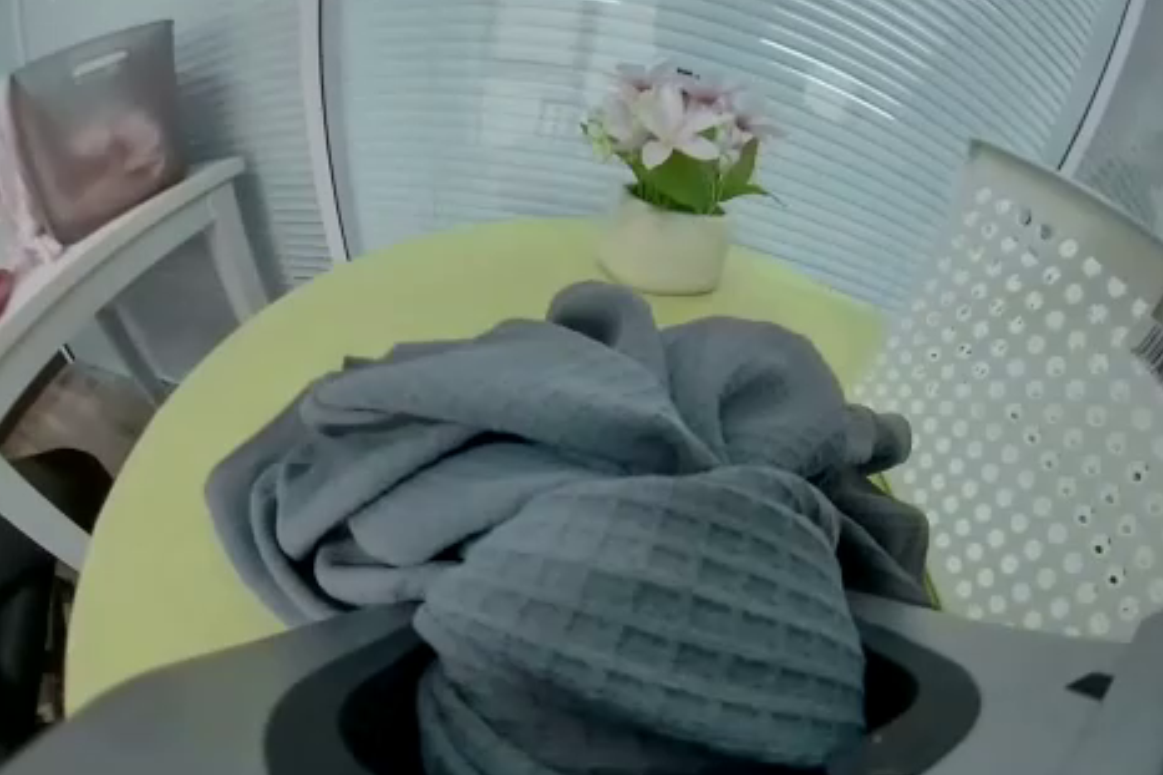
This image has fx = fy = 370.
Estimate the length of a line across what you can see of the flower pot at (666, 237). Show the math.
Physical size: about 11.9 cm
Edge pixels: (602, 237), (724, 263)
Size in pixels = sqrt((724 - 602)^2 + (263 - 237)^2) = 125 px
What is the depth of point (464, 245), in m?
0.35
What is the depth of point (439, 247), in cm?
33.9
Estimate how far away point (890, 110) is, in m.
0.36
